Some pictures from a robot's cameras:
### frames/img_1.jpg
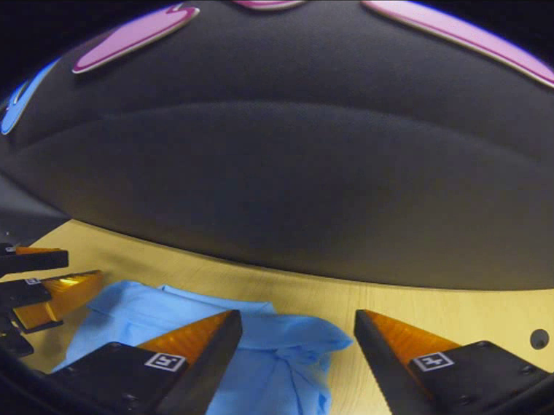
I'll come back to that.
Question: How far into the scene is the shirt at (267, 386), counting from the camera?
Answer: 15 centimeters, roughly.

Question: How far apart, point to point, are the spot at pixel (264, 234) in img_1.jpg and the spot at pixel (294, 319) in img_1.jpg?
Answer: My estimate is 12 centimeters.

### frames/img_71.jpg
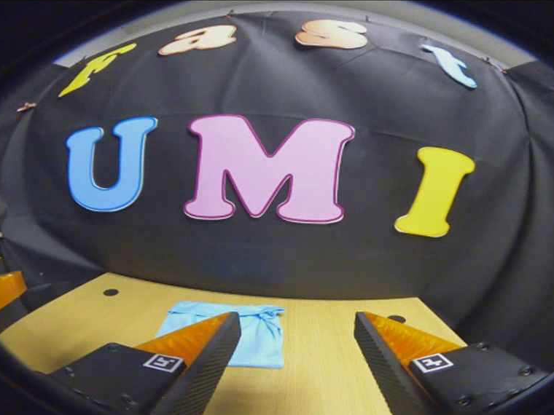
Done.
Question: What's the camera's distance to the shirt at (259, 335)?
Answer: About 46 centimeters.

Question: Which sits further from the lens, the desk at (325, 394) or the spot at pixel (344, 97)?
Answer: The farther one is the spot at pixel (344, 97).

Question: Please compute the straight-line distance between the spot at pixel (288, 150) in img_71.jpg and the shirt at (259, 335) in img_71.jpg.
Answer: Estimated: 50 centimeters.

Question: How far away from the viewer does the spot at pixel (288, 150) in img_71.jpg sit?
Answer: I'd estimate 46 centimeters.

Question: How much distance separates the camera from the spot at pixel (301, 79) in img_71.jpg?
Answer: Estimated at 40 centimeters.

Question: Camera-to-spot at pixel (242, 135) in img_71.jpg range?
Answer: Depth: 45 centimeters.

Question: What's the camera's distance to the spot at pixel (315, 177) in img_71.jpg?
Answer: About 48 centimeters.

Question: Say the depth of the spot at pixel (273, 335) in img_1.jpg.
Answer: Roughly 21 centimeters from the viewpoint.

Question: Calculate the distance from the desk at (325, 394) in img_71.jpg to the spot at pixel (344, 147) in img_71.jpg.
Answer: I get 58 centimeters.

